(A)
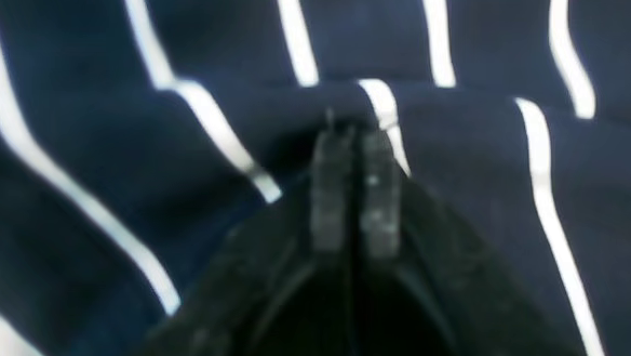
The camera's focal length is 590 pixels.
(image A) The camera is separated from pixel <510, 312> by 7.0 cm.
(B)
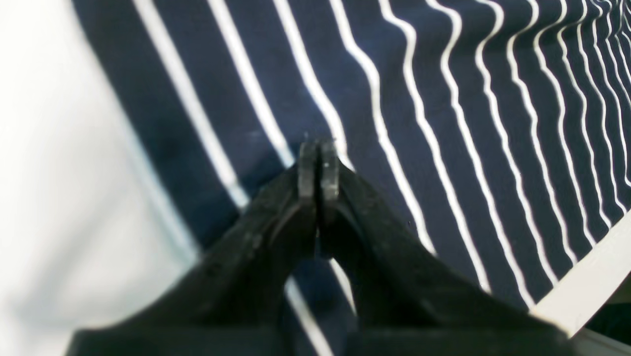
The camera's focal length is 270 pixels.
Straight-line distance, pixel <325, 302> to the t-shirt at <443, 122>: 12.2 cm.
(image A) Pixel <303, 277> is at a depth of 8.2 cm.
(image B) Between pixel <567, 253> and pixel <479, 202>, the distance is 10.9 cm.
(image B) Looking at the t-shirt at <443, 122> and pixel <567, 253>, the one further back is pixel <567, 253>.
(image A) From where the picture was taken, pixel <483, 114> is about 13.6 cm away.
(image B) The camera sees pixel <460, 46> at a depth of 16.3 cm.
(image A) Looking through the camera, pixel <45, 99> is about 12.2 cm away.
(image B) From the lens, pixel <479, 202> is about 17.2 cm away.
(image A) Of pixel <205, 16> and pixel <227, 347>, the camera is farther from pixel <205, 16>.
